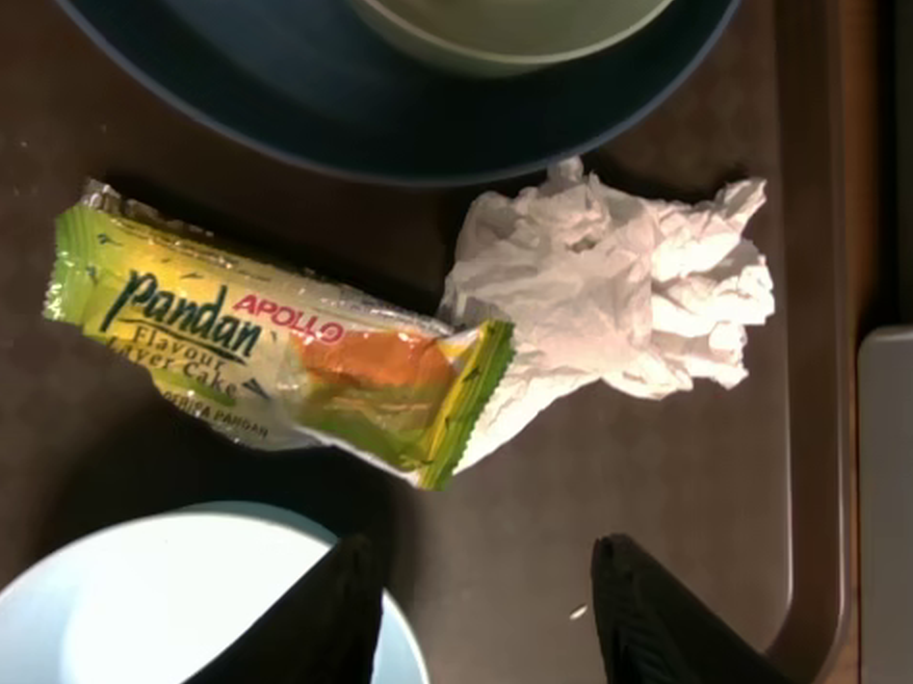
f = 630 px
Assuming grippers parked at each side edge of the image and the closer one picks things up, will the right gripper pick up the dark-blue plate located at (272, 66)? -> No
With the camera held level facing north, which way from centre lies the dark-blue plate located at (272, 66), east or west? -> West
